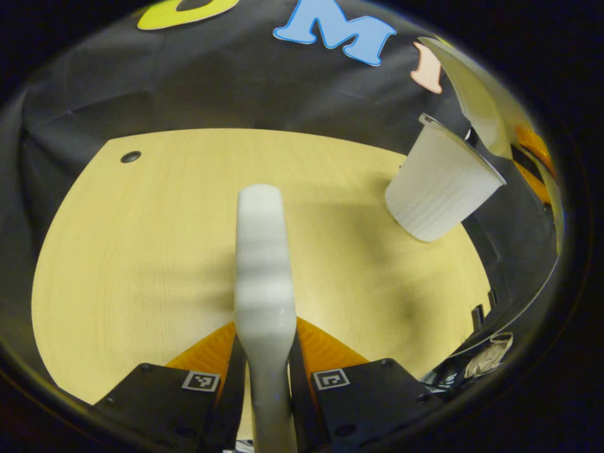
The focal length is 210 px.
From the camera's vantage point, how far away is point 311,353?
0.303 ft

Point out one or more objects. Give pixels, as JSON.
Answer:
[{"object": "small broom", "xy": [264, 277]}, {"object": "white ribbed plastic garbage bin", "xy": [437, 189]}, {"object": "pale wooden round desktop", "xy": [145, 251]}, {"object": "dustpan", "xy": [481, 100]}]

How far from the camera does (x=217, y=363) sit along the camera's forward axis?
0.074 m

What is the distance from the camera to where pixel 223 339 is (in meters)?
0.100

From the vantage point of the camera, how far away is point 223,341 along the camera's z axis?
0.097 m

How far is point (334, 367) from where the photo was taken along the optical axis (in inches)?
3.08

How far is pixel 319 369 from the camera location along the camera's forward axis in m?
0.077

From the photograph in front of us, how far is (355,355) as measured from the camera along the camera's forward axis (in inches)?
3.45
